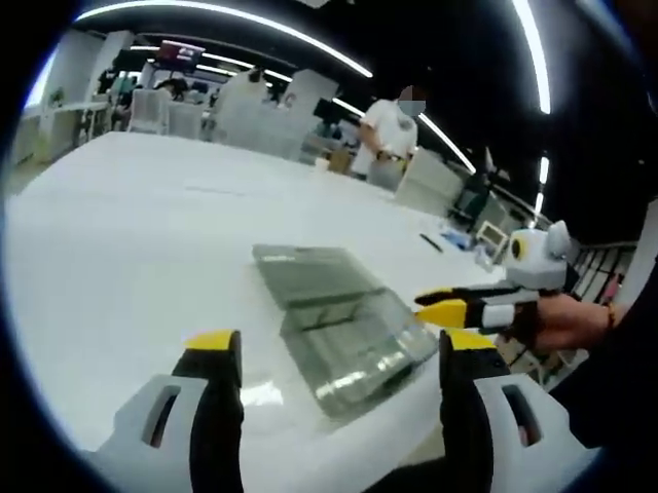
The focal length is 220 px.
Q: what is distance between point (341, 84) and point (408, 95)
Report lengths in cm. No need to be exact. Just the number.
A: 384
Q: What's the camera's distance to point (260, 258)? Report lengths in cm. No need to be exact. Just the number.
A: 28
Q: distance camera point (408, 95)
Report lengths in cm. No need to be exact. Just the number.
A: 151
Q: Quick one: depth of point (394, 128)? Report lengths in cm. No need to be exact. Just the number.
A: 154
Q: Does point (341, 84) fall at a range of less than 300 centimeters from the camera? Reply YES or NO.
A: NO
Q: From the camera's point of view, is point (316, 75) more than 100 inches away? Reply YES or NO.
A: YES
